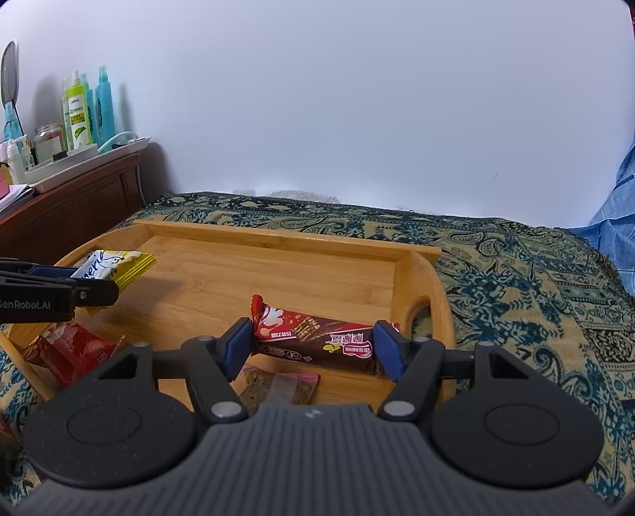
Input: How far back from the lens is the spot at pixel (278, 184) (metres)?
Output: That's 0.533 m.
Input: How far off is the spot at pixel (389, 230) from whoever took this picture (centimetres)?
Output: 36.3 cm.
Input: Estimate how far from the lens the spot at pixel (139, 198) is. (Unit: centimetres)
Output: 52.8 cm from the camera.
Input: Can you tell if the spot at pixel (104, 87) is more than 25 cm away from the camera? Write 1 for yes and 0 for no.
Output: 1
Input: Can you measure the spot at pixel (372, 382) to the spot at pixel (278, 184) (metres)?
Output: That's roughly 0.436 m.
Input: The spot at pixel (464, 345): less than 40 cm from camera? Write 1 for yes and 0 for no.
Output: 1
